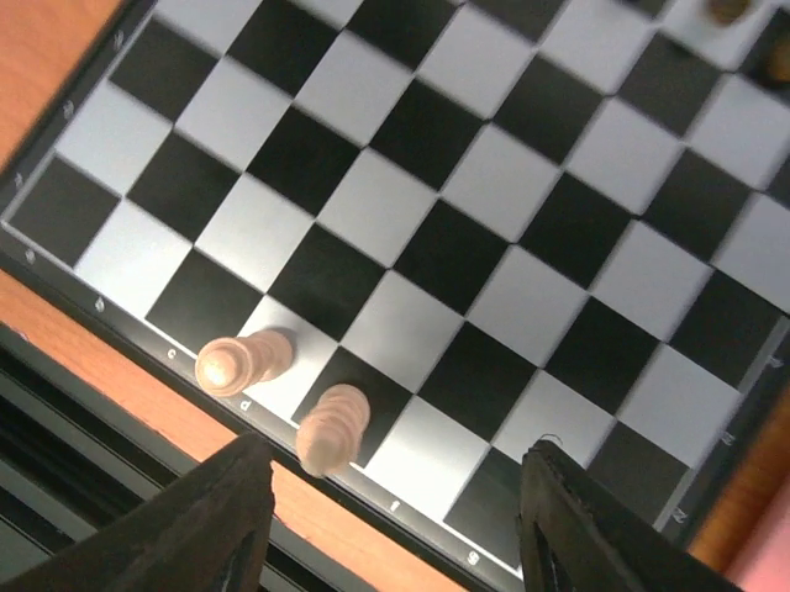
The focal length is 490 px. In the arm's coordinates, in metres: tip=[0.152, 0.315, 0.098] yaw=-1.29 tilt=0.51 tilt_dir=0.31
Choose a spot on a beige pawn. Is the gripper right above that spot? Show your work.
Beige pawn: at (330, 432)
Where the gripper would land: (406, 406)
Gap right in the image: about -0.018 m
Gap up in the image: about 0.002 m
Image right, in the arm's axes = (cos(yaw), sin(yaw)) = (cos(-1.29), sin(-1.29)) = (0.277, -0.961)
Image up, in the arm's axes = (-sin(yaw), cos(yaw)) = (0.961, 0.277)
Move = gap right * image right + gap up * image up = -0.018 * (0.277, -0.961) + 0.002 * (0.961, 0.277) = (-0.003, 0.018) m
Target = tip + move = (0.152, 0.315) + (-0.003, 0.018) = (0.149, 0.333) m
Length of the move = sqrt((-0.003)^2 + 0.018^2) = 0.018 m
Lined up (within 0.02 m)? 0.018 < 0.02, so yes
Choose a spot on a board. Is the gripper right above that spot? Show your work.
Board: at (503, 212)
Where the gripper would land: (406, 406)
Gap right in the image: about 0.034 m
Gap up in the image: about 0.067 m
Image right, in the arm's axes = (cos(yaw), sin(yaw)) = (cos(-1.29), sin(-1.29)) = (0.277, -0.961)
Image up, in the arm's axes = (-sin(yaw), cos(yaw)) = (0.961, 0.277)
Move = gap right * image right + gap up * image up = 0.034 * (0.277, -0.961) + 0.067 * (0.961, 0.277) = (0.074, -0.014) m
Target = tip + move = (0.152, 0.315) + (0.074, -0.014) = (0.226, 0.301) m
Length of the move = sqrt(0.074^2 + (-0.014)^2) = 0.075 m
Lined up (within 0.02 m)? 0.075 >= 0.02, so no
